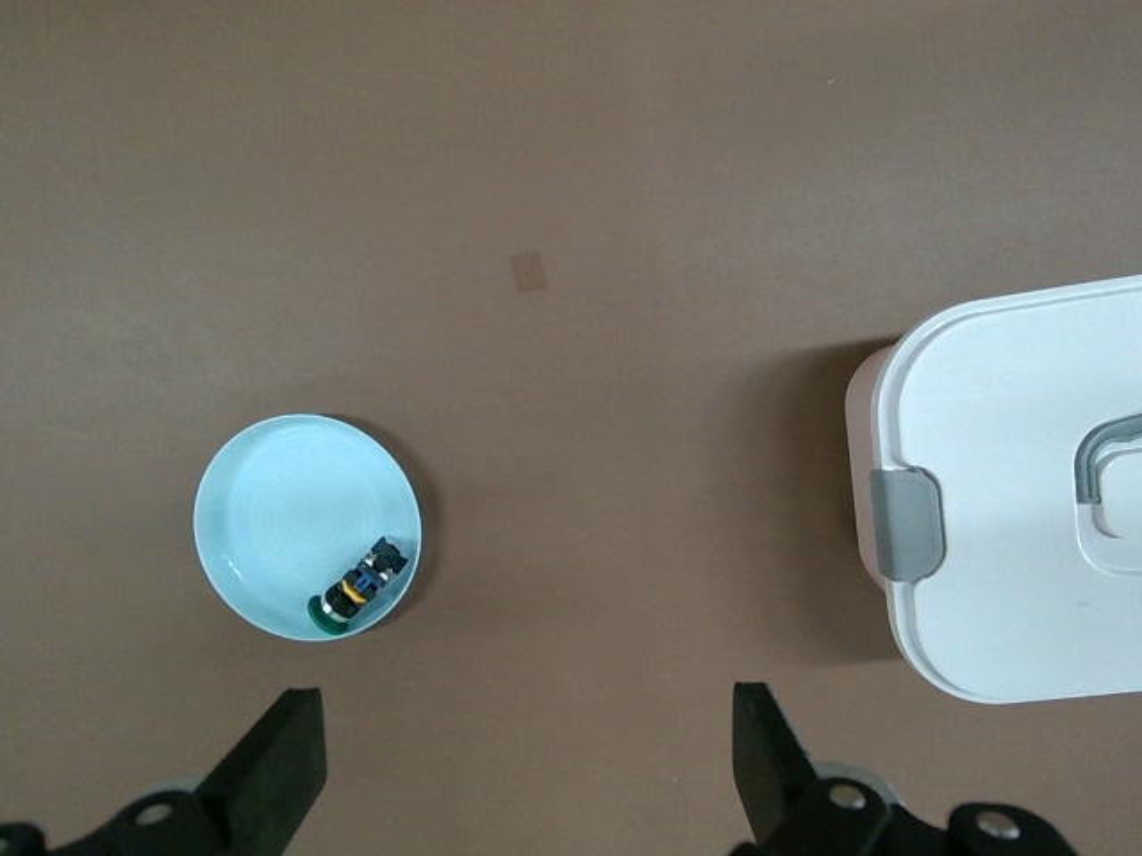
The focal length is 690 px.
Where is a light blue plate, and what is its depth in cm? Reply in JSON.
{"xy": [304, 491], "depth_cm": 56.3}
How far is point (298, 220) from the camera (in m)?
0.543
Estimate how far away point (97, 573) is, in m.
0.583
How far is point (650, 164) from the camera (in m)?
0.525
